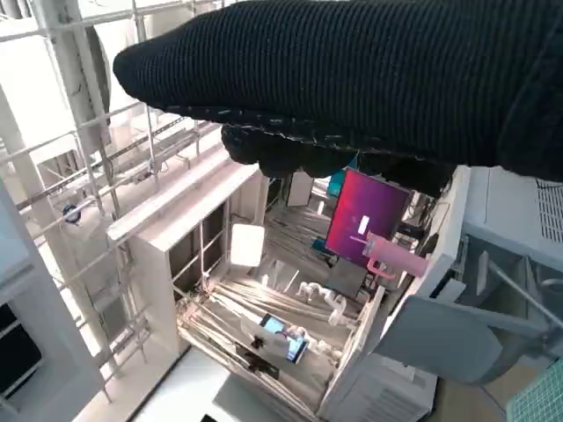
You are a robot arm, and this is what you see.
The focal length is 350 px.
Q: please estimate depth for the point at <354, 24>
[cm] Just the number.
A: 6.0
